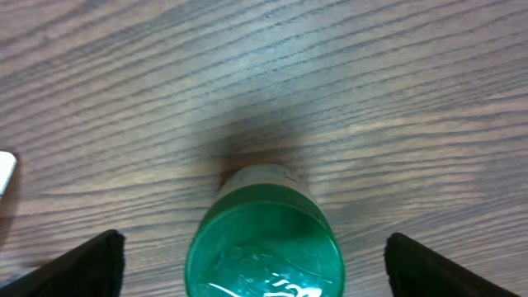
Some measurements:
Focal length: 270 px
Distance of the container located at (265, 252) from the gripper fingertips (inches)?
0.2 in
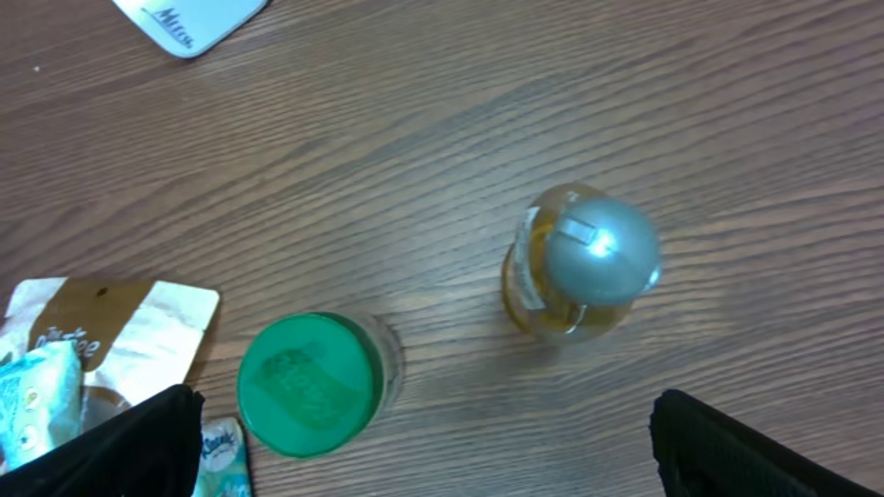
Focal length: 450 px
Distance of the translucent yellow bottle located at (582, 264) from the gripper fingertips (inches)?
2.2 in
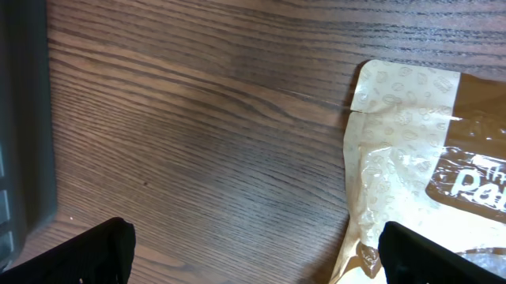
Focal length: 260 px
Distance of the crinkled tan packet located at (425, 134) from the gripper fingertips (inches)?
4.5 in
